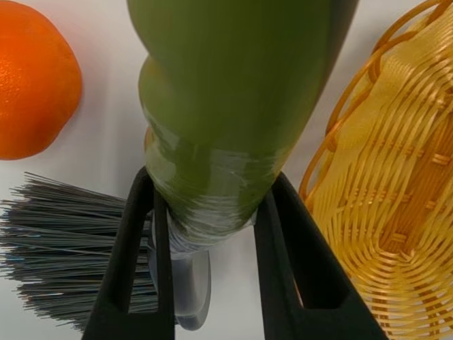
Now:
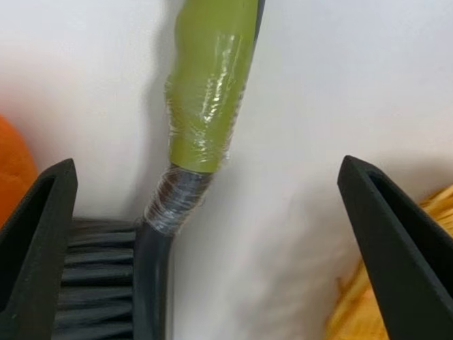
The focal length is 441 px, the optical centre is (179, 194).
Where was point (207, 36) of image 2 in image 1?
out of view
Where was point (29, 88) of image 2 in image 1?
out of view
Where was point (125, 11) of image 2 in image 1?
out of view
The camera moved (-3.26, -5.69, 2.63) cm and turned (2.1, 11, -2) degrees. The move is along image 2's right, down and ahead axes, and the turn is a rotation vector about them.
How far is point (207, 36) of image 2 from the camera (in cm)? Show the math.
Same point in image 1: out of view, so can't triangulate
Depth by eye ≈ 15.3 cm
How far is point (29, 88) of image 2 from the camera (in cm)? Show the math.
Same point in image 1: out of view, so can't triangulate
Depth by eye ≈ 19.5 cm
